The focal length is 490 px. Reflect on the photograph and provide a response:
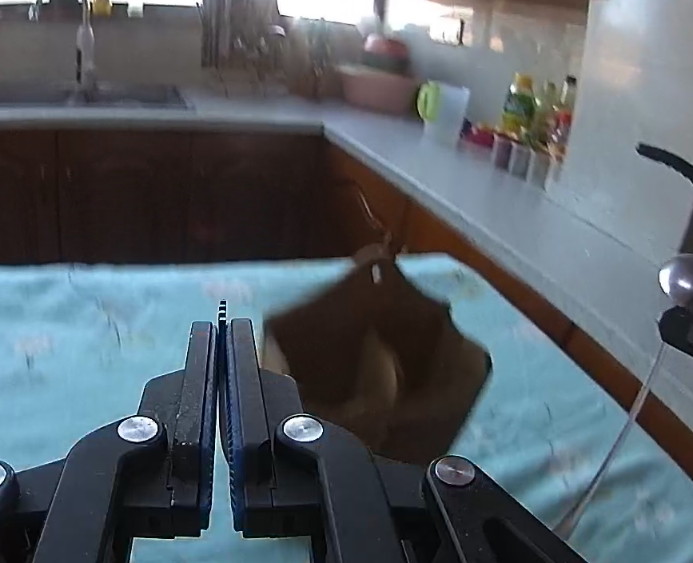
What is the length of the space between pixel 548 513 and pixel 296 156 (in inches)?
44.56

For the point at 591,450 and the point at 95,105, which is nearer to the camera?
the point at 591,450

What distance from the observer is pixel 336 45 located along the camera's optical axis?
162.9 centimetres

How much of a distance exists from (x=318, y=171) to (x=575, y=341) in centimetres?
90.6

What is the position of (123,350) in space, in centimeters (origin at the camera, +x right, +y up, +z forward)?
(-21.2, -7.2, 44.2)

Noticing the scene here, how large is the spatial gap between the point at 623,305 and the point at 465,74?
115.7cm

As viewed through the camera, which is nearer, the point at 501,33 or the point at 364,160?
the point at 364,160

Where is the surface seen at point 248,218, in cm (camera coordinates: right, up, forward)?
(-27.0, 17.4, 134.5)

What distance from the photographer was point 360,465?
0.255 feet

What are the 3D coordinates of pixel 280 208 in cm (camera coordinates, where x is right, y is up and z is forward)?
(-18.6, 20.5, 137.0)

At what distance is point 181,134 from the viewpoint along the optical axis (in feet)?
3.77

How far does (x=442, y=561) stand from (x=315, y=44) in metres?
1.70

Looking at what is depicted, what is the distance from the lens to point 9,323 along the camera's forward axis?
1.378 feet

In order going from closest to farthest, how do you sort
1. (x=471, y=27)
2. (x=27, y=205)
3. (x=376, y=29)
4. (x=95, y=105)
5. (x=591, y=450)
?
(x=591, y=450), (x=27, y=205), (x=95, y=105), (x=471, y=27), (x=376, y=29)

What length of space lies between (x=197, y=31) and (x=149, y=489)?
174.3 centimetres

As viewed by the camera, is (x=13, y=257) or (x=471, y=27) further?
(x=471, y=27)

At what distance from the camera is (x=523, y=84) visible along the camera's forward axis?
1242 mm

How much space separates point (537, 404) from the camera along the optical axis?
49.8 centimetres

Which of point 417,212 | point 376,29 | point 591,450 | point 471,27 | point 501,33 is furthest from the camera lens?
point 376,29

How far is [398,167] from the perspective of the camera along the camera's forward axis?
101.5 centimetres

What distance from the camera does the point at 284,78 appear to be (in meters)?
1.58

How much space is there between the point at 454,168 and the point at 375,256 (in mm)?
841

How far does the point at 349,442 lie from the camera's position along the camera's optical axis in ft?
0.27
